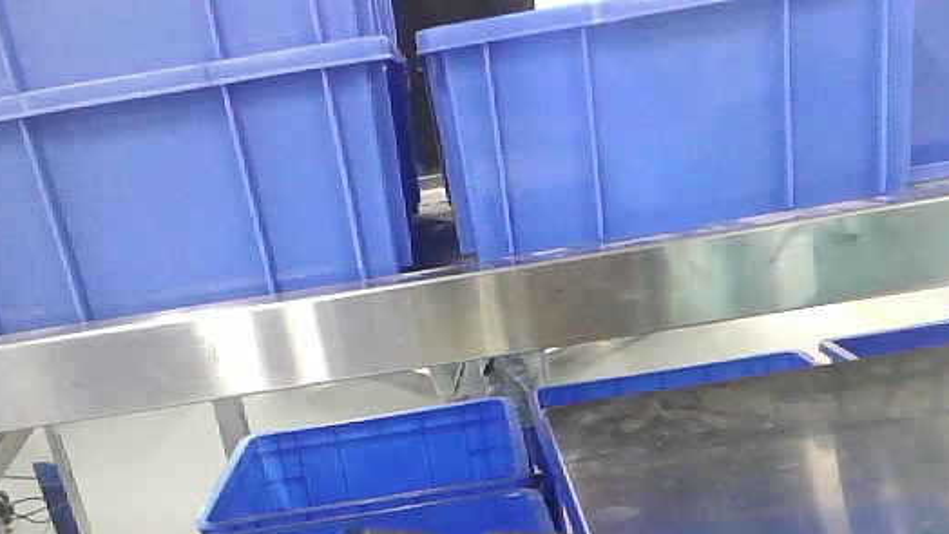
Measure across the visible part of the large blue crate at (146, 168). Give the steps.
Actual size: about 15.3 cm
Endpoints: (132, 76), (169, 307)
Size in pixels = sqrt((169 - 132)^2 + (307 - 76)^2) = 234 px
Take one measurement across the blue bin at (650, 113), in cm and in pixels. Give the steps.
Actual size: about 32.1 cm
Endpoints: (443, 148), (909, 70)
Size in pixels = sqrt((909 - 443)^2 + (148 - 70)^2) = 472 px
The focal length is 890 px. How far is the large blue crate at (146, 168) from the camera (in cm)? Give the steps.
Distance from the camera = focal length * actual size / size in pixels = 890 * 15.3 / 234 = 58.2 cm
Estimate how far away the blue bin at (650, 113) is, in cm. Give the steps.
Distance from the camera = focal length * actual size / size in pixels = 890 * 32.1 / 472 = 60.5 cm
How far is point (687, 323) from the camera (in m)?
0.600
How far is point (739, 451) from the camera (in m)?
0.514
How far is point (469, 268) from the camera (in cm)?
61.0
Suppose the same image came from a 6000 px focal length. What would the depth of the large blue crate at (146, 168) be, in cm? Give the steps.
Distance from the camera = focal length * actual size / size in pixels = 6000 * 15.3 / 234 = 392.3 cm
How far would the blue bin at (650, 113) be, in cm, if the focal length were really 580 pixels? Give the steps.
Distance from the camera = focal length * actual size / size in pixels = 580 * 32.1 / 472 = 39.4 cm
